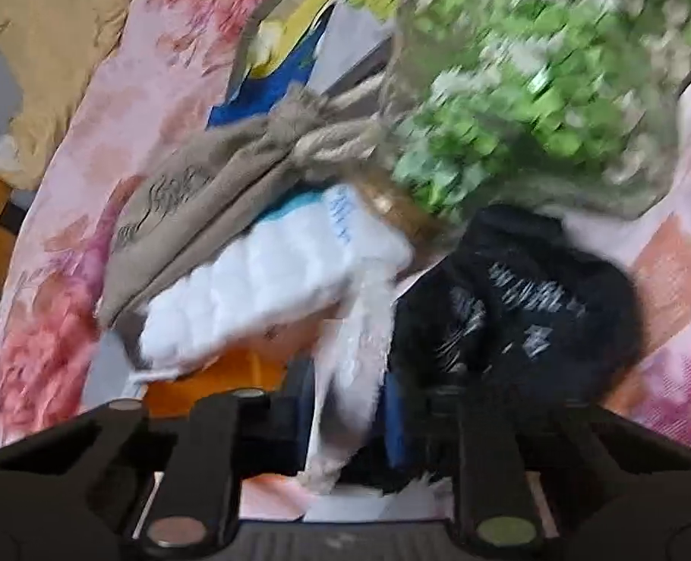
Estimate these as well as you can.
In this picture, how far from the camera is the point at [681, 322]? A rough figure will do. about 14 cm
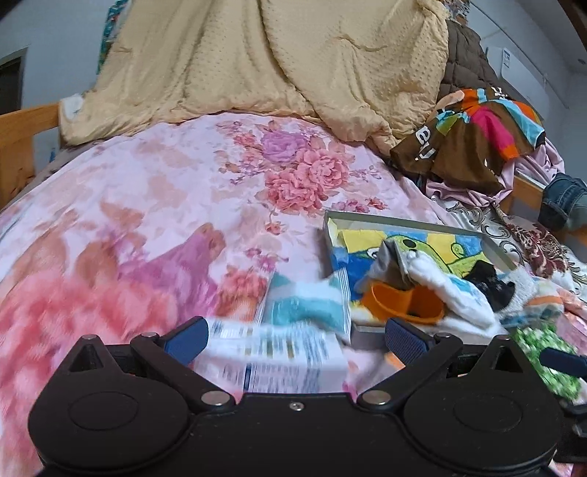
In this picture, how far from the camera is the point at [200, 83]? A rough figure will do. about 63 cm
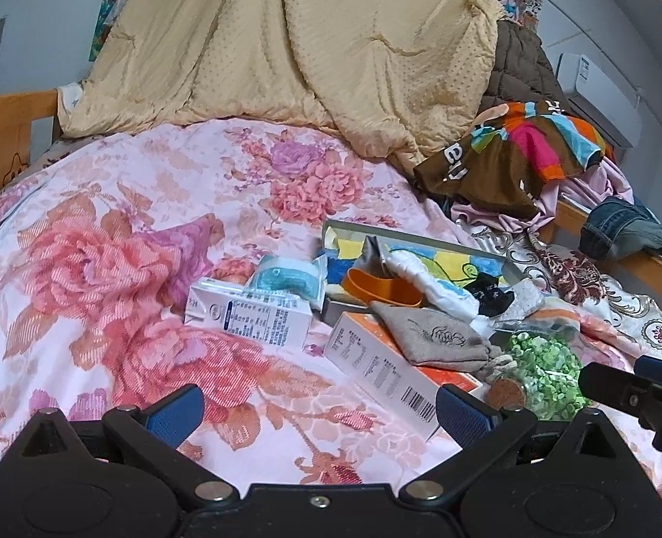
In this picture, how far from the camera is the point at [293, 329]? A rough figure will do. about 32 cm
